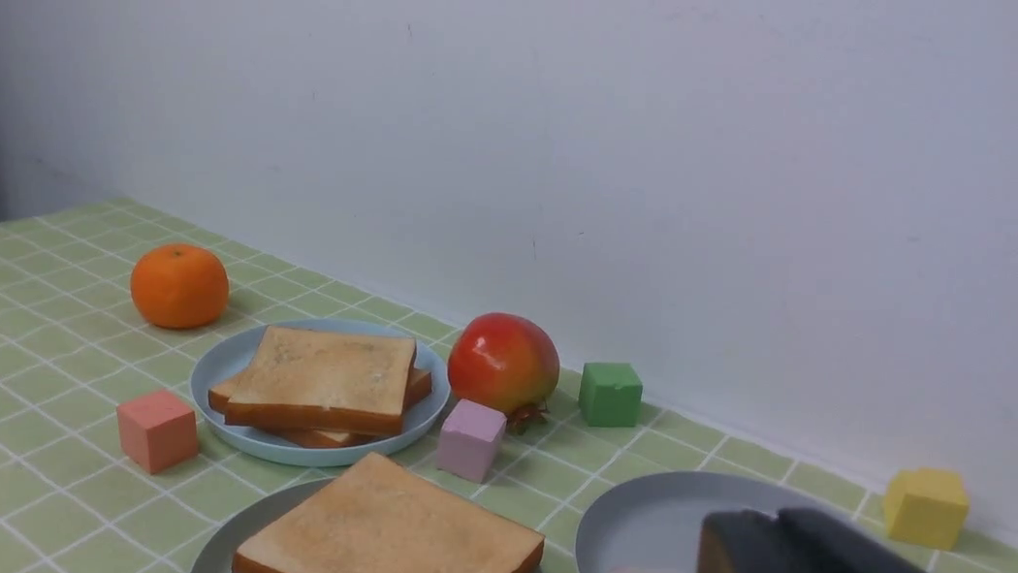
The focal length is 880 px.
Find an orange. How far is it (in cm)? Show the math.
Pixel: (179, 282)
Opposite edges: (130, 286), (228, 286)
Apparent size = 228 − 130 = 98 px
Physical size ≈ 7.7 cm
Distance from the camera = focal length × physical size ÷ apparent size = 880 × 7.7 ÷ 98 = 69.1 cm
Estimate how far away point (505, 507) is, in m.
0.547
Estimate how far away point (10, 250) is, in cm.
85.2
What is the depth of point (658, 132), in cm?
59.5
